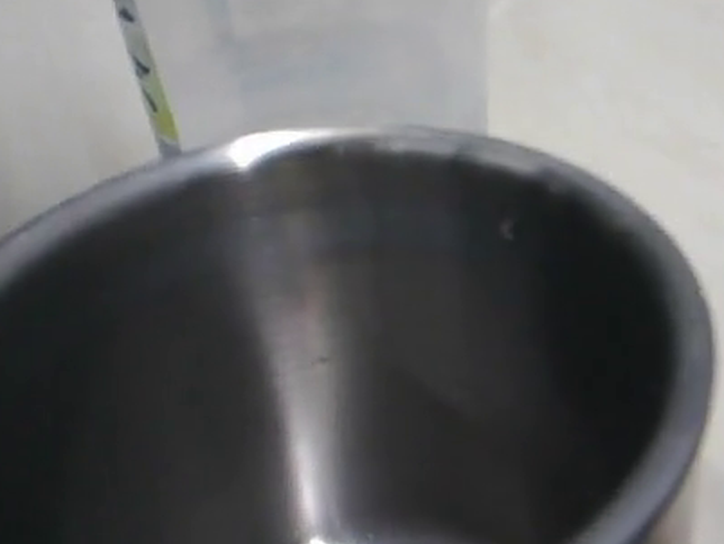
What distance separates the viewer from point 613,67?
34.6 centimetres

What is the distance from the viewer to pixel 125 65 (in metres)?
0.38

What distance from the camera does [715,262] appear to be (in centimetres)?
23.8

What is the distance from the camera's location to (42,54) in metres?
0.40

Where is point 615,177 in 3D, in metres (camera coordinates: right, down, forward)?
(0.081, -0.030, 0.277)

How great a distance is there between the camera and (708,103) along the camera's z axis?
1.031 feet

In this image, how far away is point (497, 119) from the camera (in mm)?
317

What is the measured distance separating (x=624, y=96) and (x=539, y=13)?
9.5 centimetres

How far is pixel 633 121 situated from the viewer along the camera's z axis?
308 millimetres

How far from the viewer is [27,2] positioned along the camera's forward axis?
17.94 inches

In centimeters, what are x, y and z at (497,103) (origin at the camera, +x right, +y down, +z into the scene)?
(5.1, -6.3, 32.8)
